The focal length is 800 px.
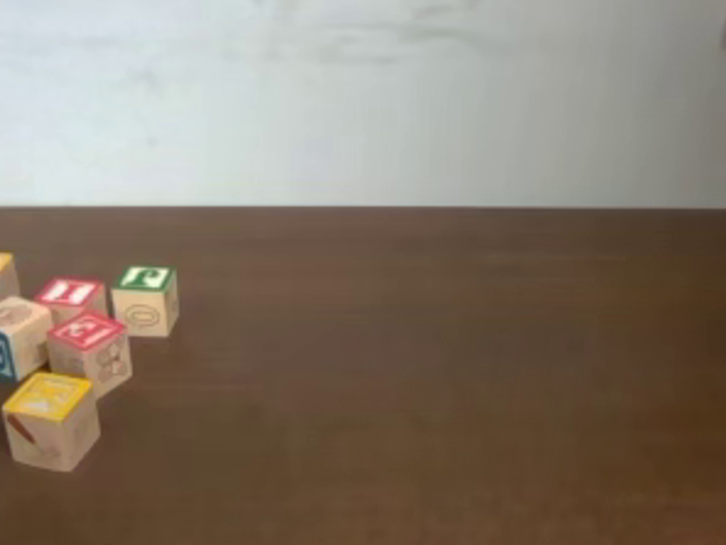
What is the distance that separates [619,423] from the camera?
1.322ft

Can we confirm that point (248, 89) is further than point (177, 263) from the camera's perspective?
Yes

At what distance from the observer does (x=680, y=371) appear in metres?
0.45

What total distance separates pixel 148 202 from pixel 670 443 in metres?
0.41

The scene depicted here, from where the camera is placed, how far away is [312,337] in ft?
1.51

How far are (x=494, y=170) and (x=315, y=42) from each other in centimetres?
17.1

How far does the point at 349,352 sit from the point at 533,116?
269mm

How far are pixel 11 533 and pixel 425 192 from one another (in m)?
0.41

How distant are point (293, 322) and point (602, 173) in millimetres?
304

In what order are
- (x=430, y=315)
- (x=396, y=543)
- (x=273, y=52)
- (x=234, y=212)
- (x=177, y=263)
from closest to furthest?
(x=396, y=543)
(x=430, y=315)
(x=177, y=263)
(x=273, y=52)
(x=234, y=212)

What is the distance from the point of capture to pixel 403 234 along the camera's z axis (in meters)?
0.59

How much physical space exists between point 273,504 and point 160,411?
3.42 inches

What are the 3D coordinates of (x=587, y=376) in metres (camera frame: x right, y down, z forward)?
(0.121, 0.057, 0.438)

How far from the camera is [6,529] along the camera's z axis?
0.32 metres

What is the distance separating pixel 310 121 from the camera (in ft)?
1.97

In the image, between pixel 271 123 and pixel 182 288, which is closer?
pixel 182 288

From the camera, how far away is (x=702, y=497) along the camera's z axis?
358 millimetres

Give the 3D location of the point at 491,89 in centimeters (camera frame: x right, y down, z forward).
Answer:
(9.4, -13.5, 60.2)

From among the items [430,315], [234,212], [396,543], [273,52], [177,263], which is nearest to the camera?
[396,543]

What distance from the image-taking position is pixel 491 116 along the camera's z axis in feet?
2.00

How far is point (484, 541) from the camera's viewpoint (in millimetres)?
327

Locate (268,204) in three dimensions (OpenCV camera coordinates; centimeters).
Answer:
(-7.5, -5.3, 62.7)

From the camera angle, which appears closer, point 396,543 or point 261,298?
point 396,543
